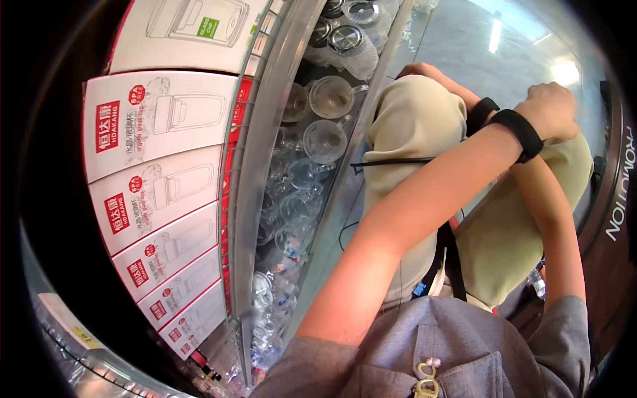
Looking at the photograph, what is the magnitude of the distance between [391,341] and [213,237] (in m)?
0.285

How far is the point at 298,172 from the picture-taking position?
2.080 feet

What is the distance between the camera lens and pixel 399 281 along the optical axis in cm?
32.1

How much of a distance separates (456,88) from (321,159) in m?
0.398

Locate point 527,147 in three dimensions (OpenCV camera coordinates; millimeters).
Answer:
(187, -64, 118)

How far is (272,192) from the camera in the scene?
60.9cm

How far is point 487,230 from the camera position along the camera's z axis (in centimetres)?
30.9

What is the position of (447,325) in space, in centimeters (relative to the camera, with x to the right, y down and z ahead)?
(13.2, 12.7, 18.1)

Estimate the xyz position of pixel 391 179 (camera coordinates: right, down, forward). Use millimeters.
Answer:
(68, -40, 225)

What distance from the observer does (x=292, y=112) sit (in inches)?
22.20

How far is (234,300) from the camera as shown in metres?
0.403

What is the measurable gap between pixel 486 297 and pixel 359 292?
0.312 metres

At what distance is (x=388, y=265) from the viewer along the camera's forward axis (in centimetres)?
20.3

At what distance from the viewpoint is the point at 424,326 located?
8.00 inches

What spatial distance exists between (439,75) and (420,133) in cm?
15.2

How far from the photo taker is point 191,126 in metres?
0.155

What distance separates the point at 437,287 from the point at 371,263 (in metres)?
0.237

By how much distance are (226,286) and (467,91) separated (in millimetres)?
551
